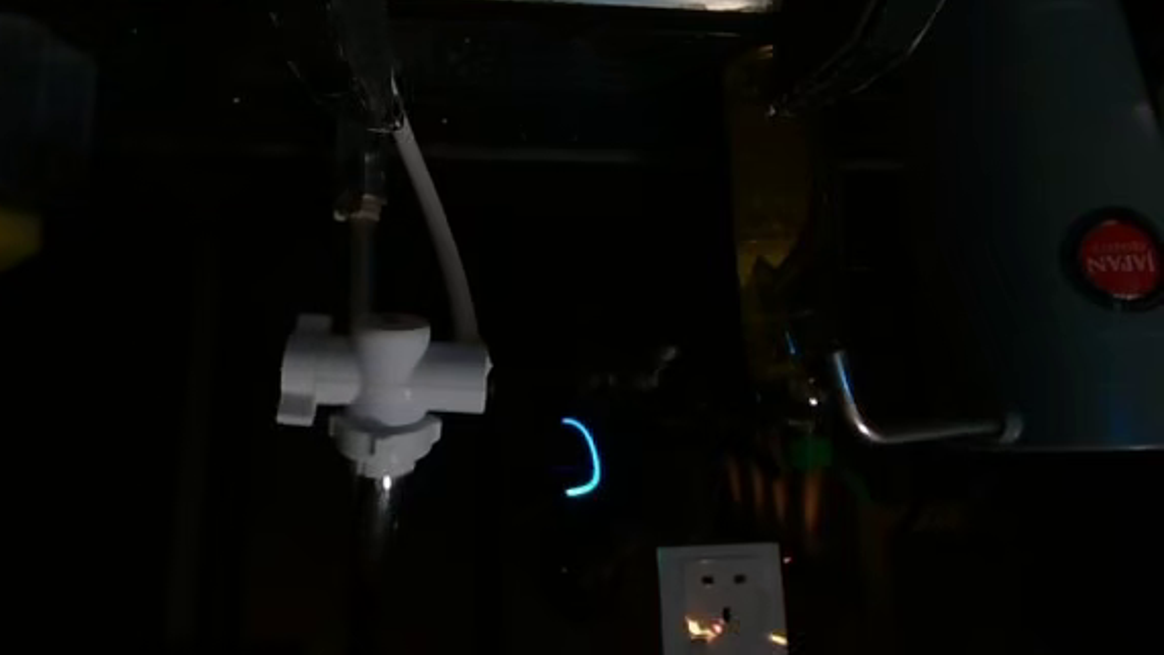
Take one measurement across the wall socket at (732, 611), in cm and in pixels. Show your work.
Actual size ≈ 8.1 cm
Edge pixels: (661, 615), (783, 609)
Size in the image = √((783 - 661)² + (615 - 609)²) = 122 px
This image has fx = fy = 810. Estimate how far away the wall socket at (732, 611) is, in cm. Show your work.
Depth = focal length × actual size / size in the image = 810 × 8.1 / 122 = 53.8 cm
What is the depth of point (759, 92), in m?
0.527
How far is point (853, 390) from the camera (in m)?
0.322
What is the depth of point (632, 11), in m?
0.499
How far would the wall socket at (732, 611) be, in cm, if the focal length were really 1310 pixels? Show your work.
Depth = focal length × actual size / size in the image = 1310 × 8.1 / 122 = 87.0 cm
